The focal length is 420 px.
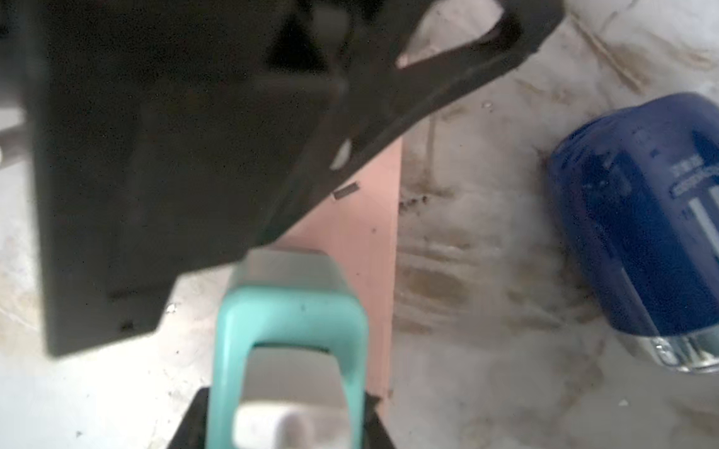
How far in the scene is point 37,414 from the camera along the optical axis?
131 mm

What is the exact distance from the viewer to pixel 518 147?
0.517 feet

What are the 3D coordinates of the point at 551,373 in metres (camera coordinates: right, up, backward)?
(0.061, -0.045, -0.164)

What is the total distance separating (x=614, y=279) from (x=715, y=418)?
0.071m

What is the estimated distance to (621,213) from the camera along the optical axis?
0.137 metres

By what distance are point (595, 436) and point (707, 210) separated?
0.258 ft

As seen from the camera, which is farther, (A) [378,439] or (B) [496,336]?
(B) [496,336]

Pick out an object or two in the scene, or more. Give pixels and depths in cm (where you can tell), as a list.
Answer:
- teal charger plug (288, 322)
- blue shaver (685, 229): 13.4 cm

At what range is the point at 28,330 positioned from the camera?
0.128m

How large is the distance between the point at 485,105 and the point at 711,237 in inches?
2.63

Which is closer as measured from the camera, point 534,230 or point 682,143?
point 682,143

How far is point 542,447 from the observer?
0.541 ft

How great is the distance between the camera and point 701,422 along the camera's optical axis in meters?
0.176

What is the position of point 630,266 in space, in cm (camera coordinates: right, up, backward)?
(7.4, -1.0, -13.9)

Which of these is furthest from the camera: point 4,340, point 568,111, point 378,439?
point 568,111

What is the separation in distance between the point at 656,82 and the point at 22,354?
23.4cm

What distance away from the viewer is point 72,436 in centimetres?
13.3

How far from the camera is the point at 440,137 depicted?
5.97 inches
